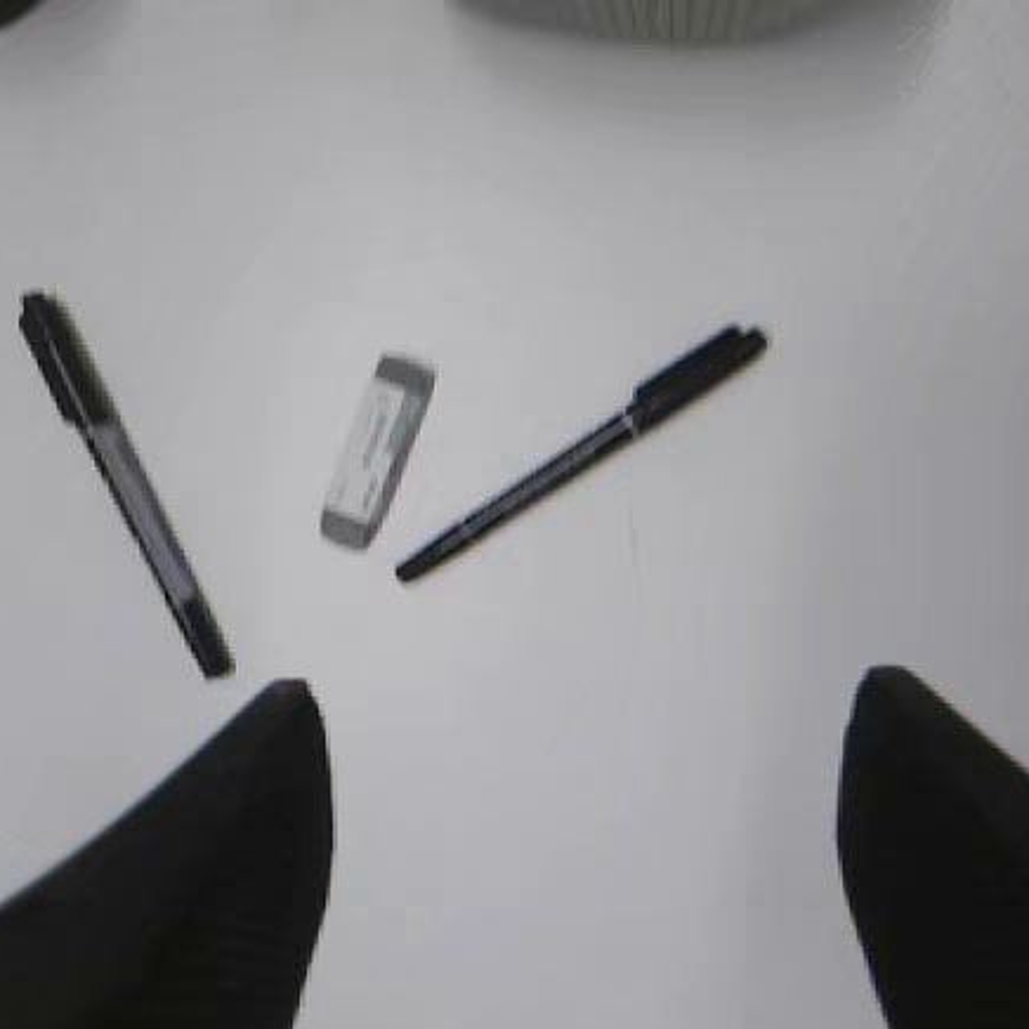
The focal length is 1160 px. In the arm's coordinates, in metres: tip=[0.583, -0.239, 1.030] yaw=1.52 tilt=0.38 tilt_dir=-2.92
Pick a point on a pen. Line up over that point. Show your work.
Pen: pixel (728, 352)
Going straight down, the gripper lands at: (654, 558)
Offset right in the picture ≈ 0.022 m
Offset up in the picture ≈ 0.064 m
Picture right, in the arm's axes = (cos(yaw), sin(yaw)) = (cos(1.52), sin(1.52)) = (0.051, 0.999)
Picture up, in the arm's axes = (-sin(yaw), cos(yaw)) = (-0.999, 0.051)
Move = offset right · picture right + offset up · picture up = 0.022 · (0.051, 0.999) + 0.064 · (-0.999, 0.051) = (-0.063, 0.025) m
Target = tip + move = (0.583, -0.239) + (-0.063, 0.025) = (0.520, -0.214) m
Distance to move = √((-0.063)² + 0.025²) = 0.068 m
Lined up before moving (within 0.02 m)? 0.068 ≥ 0.02, so no
